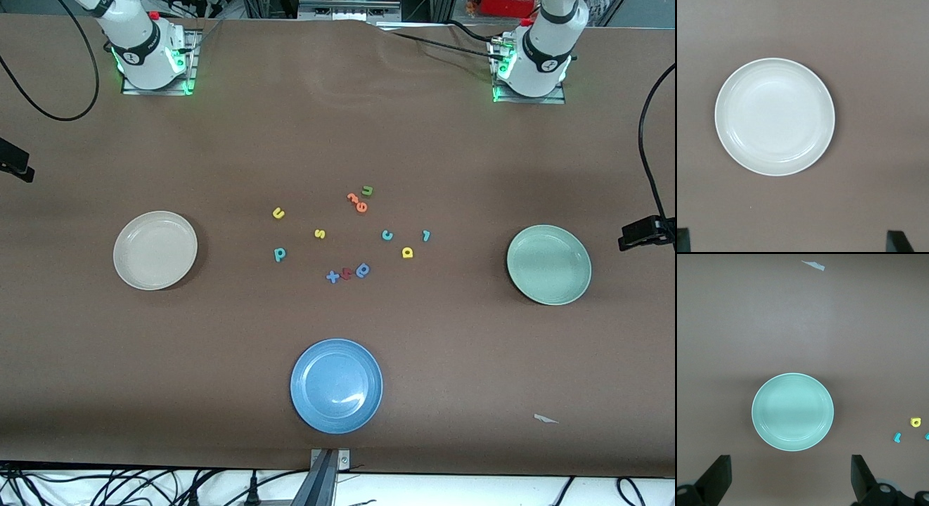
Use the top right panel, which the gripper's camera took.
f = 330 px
the beige plate @ (x=774, y=118) physical width (centimeters) = 20.1
the beige plate @ (x=774, y=118) distance from viewpoint (centimeters) = 56.6
